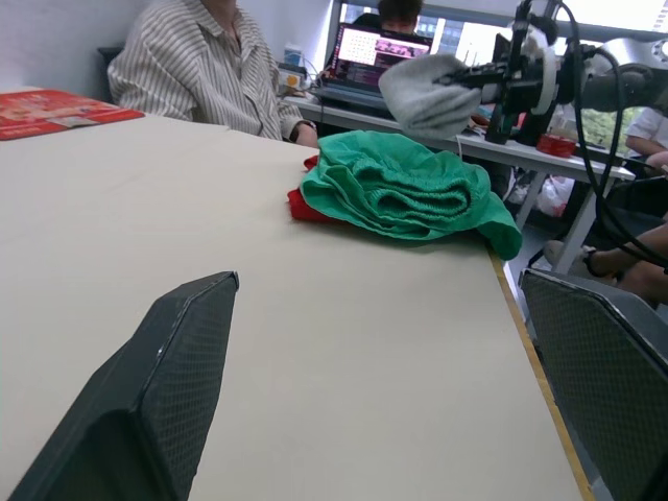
The striped shirt at (209, 74) vs the spot at pixel (593, 45): is the first one farther from the camera? (Y/N) -> Y
Which is the closer of the two, the shorts at (402, 187) or the spot at pixel (567, 367)? -> the spot at pixel (567, 367)
What's the z-distance of the red t-shirt at (301, 205) from the camera? No need to be exact. -> 42 centimeters
Judging from the image, how far is the shorts at (402, 187) from the red t-shirt at (301, 205)? No need to be exact. -> 11 centimeters
Estimate depth: the spot at pixel (432, 362). No need to be exact. -> 26 centimeters
In this image, which is closer: the spot at pixel (262, 251) or the spot at pixel (144, 350)? -> the spot at pixel (144, 350)
Camera-to-spot at pixel (486, 196) range? No need to be exact. -> 43 centimeters
Depth estimate for the spot at pixel (213, 370), please. No need to be exact. -> 8 centimeters
